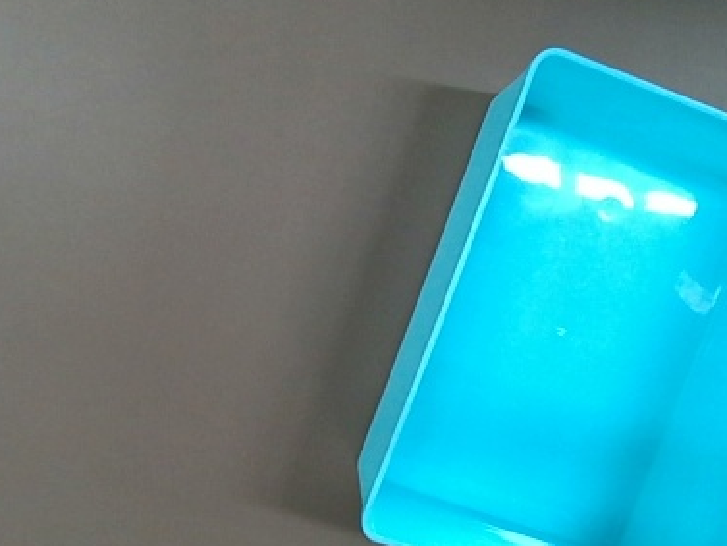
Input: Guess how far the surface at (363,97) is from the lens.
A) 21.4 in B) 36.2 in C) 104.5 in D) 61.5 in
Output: A) 21.4 in
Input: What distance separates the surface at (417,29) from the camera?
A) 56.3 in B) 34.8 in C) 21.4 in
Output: C) 21.4 in
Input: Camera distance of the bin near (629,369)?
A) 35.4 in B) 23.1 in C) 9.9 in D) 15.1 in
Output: B) 23.1 in
